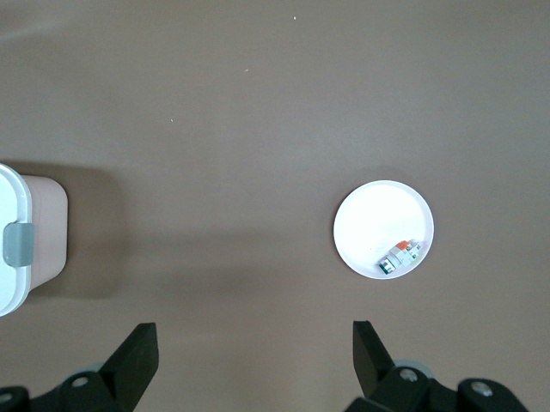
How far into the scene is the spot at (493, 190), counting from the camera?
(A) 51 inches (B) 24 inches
B

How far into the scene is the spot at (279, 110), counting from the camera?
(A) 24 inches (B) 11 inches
A

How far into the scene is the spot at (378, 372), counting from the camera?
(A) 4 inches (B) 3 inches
A

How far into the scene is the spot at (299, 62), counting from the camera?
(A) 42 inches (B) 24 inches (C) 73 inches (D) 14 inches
B

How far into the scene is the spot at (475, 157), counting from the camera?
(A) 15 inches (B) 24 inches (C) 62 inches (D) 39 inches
B

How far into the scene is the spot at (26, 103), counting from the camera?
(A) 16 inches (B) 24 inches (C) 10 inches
B

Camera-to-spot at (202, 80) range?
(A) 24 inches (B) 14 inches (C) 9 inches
A

